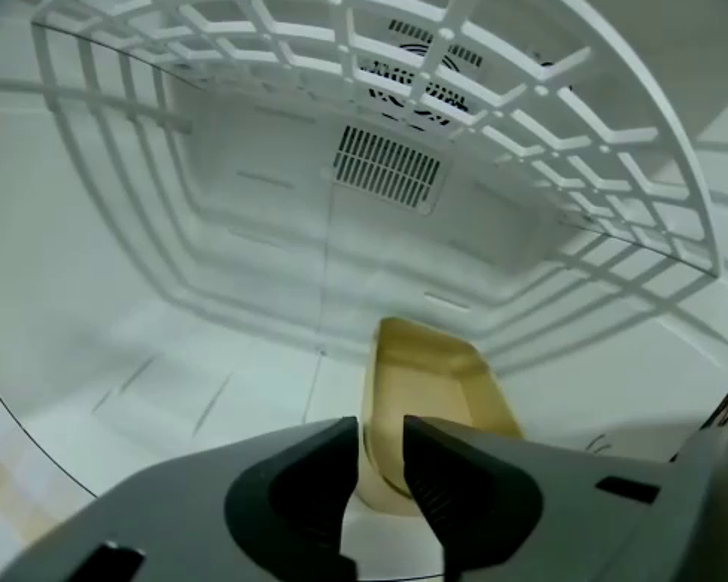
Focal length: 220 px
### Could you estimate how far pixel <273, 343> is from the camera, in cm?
21.2 cm

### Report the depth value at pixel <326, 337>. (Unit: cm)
24.4 cm

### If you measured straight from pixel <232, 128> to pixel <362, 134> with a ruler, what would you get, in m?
0.121 m

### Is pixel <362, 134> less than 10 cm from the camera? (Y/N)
N

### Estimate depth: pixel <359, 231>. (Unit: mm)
215 mm

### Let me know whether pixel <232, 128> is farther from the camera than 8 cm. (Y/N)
Y

